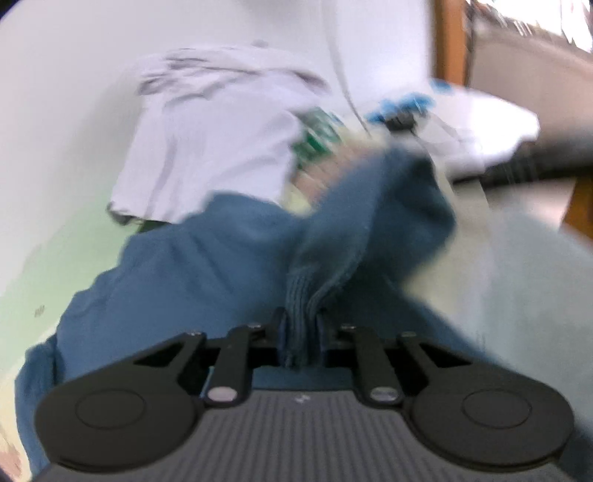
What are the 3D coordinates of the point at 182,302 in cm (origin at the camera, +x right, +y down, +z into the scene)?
(-10.2, 4.5, 21.1)

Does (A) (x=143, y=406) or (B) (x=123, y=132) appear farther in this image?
(B) (x=123, y=132)

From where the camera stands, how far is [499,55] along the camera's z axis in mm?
1330

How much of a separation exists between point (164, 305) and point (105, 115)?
38.2cm

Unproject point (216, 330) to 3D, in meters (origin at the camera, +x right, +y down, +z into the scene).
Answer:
(-0.063, 0.058, 0.185)

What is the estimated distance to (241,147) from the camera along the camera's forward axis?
11.37 inches

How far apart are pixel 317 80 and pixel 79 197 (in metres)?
0.452

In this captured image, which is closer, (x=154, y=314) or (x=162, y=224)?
(x=154, y=314)

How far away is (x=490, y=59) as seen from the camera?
4.562ft

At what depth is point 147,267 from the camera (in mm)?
244

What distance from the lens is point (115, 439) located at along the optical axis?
3.7 cm

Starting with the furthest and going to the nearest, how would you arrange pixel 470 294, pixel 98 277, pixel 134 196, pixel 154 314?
pixel 134 196, pixel 98 277, pixel 154 314, pixel 470 294

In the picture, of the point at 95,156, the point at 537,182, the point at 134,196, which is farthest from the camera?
the point at 95,156

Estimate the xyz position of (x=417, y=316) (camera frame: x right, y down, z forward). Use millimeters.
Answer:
(70, 42, 159)

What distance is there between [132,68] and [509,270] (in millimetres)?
594

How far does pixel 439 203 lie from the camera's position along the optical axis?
0.647 feet

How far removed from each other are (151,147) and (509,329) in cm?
42.0

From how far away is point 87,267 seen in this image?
0.970ft

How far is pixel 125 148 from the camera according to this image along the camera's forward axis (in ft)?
1.321

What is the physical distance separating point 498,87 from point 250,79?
2238 mm

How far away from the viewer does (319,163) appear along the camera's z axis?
32.6 cm

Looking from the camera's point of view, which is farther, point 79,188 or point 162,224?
point 79,188

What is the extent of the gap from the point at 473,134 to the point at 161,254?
2.543 ft
